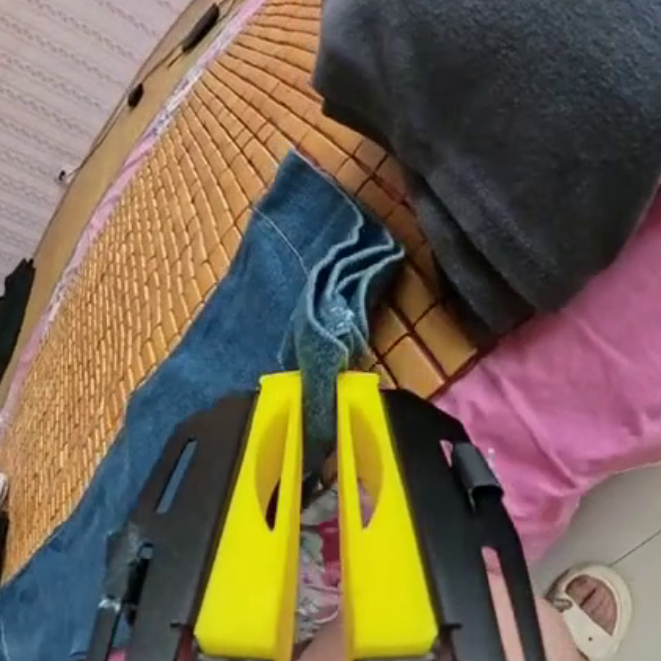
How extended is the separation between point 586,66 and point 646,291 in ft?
0.403

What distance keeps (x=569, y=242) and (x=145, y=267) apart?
652 mm

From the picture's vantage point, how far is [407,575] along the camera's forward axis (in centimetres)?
6.5

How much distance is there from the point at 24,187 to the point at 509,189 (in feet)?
8.063

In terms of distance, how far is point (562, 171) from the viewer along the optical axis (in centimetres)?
17.3

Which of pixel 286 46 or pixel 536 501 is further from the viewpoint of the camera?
pixel 286 46

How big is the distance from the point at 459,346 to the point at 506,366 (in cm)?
3.1

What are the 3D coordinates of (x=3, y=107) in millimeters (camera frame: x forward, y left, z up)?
(1606, 1538, 1105)

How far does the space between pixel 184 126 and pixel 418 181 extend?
0.775m

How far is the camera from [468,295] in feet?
0.767

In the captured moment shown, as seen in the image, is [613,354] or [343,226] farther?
[343,226]

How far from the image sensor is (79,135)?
1.883 m

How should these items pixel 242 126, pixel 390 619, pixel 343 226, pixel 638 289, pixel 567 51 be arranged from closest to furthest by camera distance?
1. pixel 390 619
2. pixel 567 51
3. pixel 638 289
4. pixel 343 226
5. pixel 242 126

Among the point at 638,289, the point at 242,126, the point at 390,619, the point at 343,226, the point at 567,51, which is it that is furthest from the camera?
the point at 242,126

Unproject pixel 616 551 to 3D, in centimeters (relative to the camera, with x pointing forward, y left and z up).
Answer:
(52.9, -43.9, -32.4)

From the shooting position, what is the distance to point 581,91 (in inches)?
5.91

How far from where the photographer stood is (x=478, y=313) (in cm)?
23.3

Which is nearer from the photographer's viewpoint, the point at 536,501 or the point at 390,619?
the point at 390,619

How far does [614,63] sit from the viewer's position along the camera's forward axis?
135 millimetres

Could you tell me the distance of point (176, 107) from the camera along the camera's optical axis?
3.174 ft

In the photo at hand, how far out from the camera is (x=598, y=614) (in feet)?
1.509

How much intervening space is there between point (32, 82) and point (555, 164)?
2356 mm

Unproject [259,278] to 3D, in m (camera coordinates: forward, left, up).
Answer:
(0.382, 0.062, 0.046)
